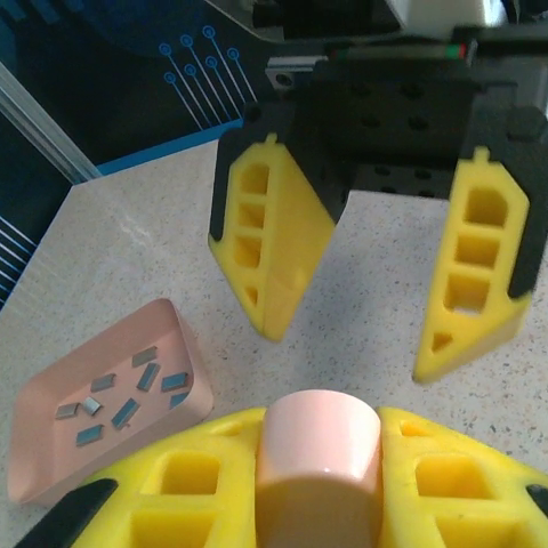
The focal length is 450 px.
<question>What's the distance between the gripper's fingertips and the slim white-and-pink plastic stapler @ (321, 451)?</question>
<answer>roughly 2.8 centimeters</answer>
